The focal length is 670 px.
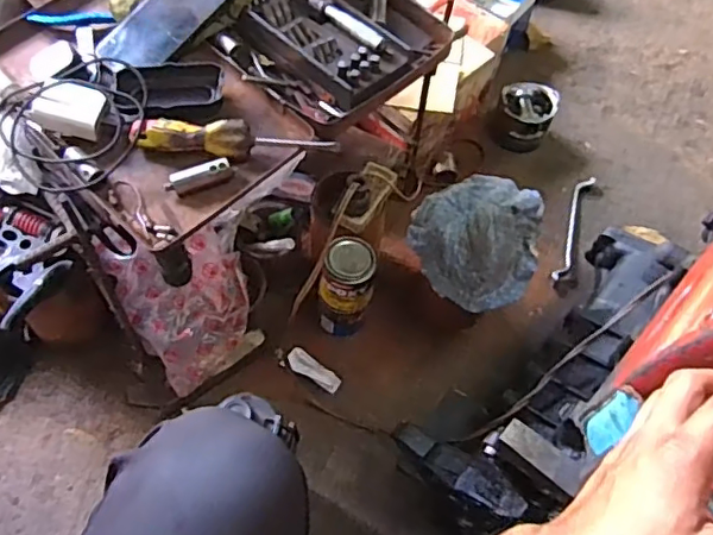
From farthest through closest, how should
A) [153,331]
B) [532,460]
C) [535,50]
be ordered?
1. [535,50]
2. [153,331]
3. [532,460]

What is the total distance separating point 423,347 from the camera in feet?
3.166

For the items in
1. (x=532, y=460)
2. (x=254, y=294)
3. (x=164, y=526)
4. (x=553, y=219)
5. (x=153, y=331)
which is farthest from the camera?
(x=553, y=219)

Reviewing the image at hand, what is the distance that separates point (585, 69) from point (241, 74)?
819 mm

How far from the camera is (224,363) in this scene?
2.850 feet

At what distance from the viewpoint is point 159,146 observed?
63.8 centimetres

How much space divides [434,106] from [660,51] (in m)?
0.608

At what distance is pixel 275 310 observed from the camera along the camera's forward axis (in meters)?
0.923

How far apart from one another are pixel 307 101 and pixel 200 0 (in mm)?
164

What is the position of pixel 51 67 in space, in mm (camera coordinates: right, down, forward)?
(-313, -206, 671)

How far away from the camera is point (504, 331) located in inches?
38.81

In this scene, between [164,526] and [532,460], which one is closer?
[164,526]

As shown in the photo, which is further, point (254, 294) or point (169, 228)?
point (254, 294)

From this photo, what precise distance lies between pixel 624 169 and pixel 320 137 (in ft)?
2.284

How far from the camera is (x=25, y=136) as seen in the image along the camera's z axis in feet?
2.133

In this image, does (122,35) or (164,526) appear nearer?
(164,526)

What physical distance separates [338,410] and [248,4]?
1.703 ft

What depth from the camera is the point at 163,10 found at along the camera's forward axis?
0.716m

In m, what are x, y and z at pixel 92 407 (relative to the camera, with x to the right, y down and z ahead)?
(-0.355, 0.188, 0.881)

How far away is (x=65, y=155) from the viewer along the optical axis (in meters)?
0.629

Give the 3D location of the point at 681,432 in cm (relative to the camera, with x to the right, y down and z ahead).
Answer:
(16.6, 8.4, 35.1)

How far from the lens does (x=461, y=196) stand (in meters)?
0.846

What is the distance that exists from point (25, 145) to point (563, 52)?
1003 mm
